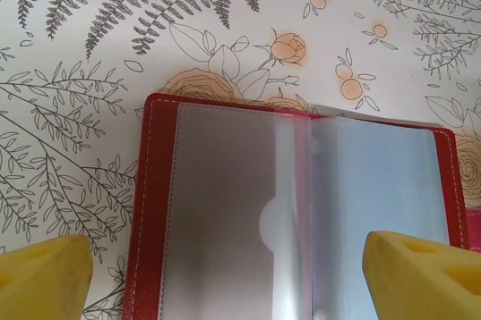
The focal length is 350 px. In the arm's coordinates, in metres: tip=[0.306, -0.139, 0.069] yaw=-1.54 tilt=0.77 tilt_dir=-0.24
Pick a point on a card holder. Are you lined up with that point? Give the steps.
Card holder: at (227, 174)
Where the gripper would land if it went straight down: (196, 240)
Offset right in the picture ≈ 0.014 m
Offset up in the picture ≈ 0.027 m
Picture right, in the arm's axes = (cos(yaw), sin(yaw)) = (cos(-1.54), sin(-1.54)) = (0.031, -1.000)
Picture up, in the arm's axes = (-sin(yaw), cos(yaw)) = (1.000, 0.031)
Move = offset right × picture right + offset up × picture up = 0.014 × (0.031, -1.000) + 0.027 × (1.000, 0.031) = (0.027, -0.013) m
Goal = tip + move = (0.306, -0.139) + (0.027, -0.013) = (0.333, -0.152) m
Length of the move = √(0.027² + (-0.013)²) = 0.030 m
Lined up (within 0.02 m)? 0.030 ≥ 0.02, so no
